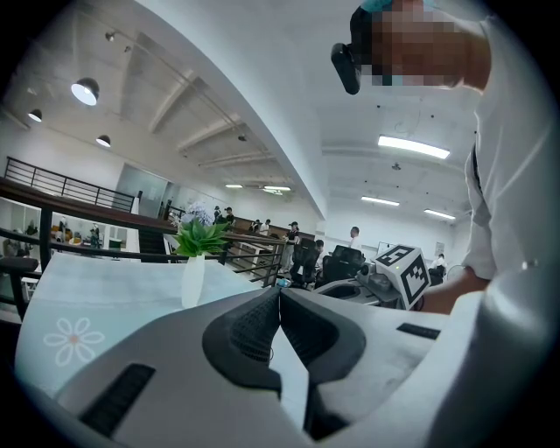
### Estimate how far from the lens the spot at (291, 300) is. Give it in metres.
Maybe 0.092 m.

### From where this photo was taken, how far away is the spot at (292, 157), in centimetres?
The spot at (292, 157) sits about 188.3 cm away.

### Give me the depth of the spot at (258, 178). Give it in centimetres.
Approximately 556.2 cm.

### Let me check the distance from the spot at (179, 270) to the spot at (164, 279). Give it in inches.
Around 5.8 in.

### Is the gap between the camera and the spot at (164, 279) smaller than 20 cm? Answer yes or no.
no

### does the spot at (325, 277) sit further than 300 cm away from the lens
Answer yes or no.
no

